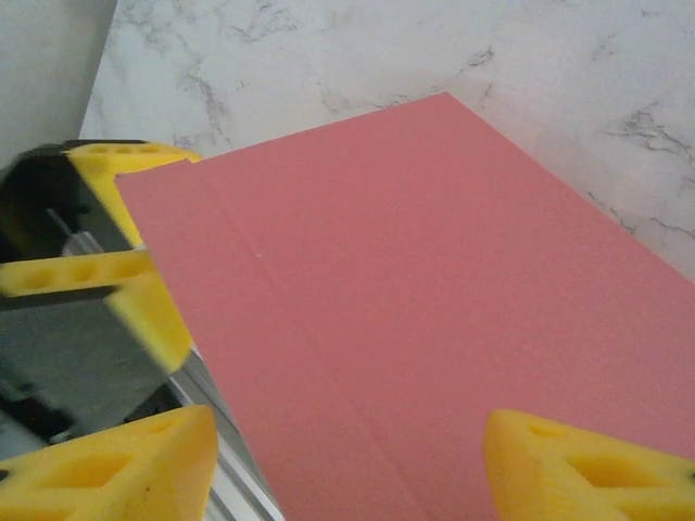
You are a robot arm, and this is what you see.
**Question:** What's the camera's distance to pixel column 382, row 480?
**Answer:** 110 mm.

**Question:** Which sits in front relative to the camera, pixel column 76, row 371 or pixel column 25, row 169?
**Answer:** Pixel column 76, row 371.

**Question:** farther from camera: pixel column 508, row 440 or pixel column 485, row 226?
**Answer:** Pixel column 485, row 226.

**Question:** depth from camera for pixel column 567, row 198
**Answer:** 181 mm.

